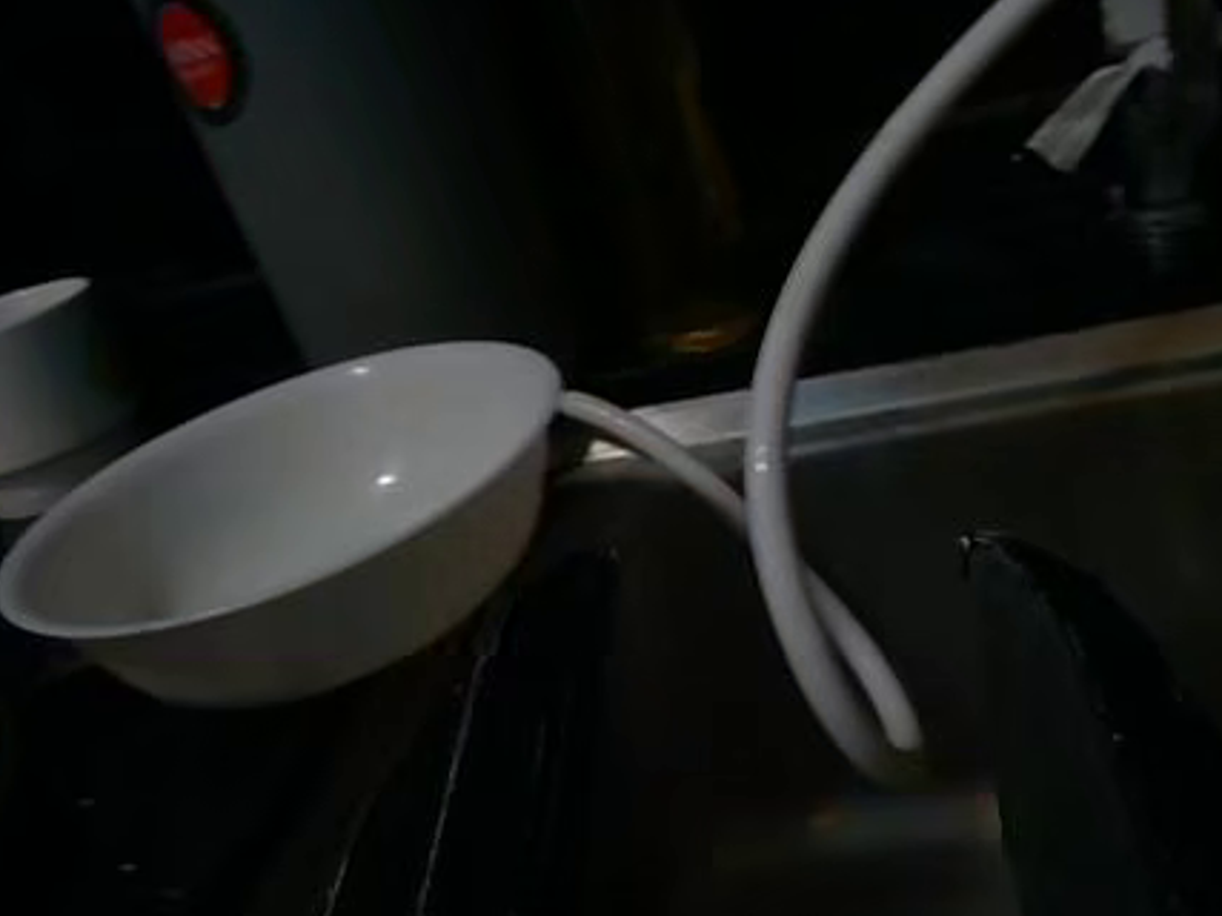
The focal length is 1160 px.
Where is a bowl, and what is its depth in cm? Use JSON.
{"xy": [287, 513], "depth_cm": 37.9}
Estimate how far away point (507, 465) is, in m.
0.293
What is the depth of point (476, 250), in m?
0.433
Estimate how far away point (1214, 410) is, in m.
0.418
